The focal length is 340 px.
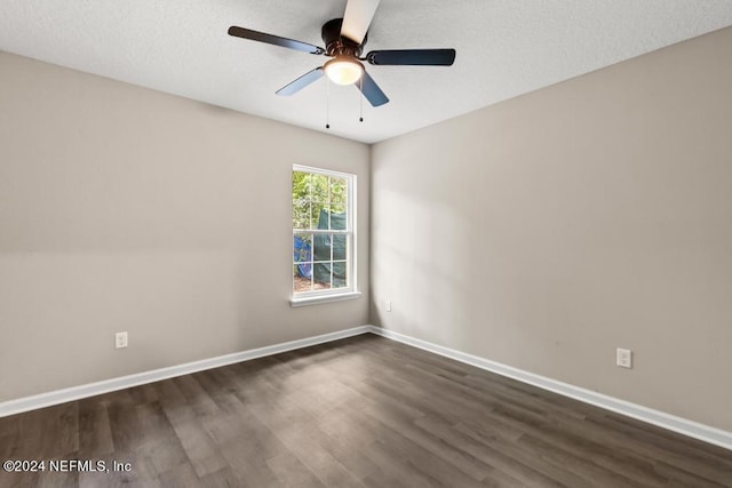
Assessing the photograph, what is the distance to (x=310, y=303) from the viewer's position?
3.87m

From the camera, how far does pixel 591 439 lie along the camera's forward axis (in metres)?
2.09

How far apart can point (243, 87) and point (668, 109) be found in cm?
314

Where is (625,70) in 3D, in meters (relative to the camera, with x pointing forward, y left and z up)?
(2.41, -1.86, 1.25)

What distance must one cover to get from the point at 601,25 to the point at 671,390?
7.76ft

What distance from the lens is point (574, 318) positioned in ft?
8.72

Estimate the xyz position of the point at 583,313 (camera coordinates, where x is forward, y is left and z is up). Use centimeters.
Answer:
(261, -169, -54)

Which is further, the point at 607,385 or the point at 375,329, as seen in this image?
the point at 375,329

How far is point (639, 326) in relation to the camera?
235 centimetres

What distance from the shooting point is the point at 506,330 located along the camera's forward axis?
3090 millimetres

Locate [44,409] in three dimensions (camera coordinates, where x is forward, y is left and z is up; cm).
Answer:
(239, 229, -118)

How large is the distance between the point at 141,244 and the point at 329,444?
7.30 ft

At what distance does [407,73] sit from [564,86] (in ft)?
4.21

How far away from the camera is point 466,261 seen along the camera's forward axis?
11.1ft

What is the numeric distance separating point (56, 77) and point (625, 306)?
449 centimetres

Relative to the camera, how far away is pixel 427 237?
148 inches

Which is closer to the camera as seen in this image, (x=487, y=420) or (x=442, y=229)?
(x=487, y=420)

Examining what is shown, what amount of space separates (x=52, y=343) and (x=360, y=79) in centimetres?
292

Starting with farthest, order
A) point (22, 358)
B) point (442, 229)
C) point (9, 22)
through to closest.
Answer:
point (442, 229) → point (22, 358) → point (9, 22)

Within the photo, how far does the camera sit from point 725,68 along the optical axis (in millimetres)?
2043

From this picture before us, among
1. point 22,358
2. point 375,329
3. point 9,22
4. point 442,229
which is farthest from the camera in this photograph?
point 375,329

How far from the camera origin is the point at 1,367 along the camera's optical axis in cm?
232
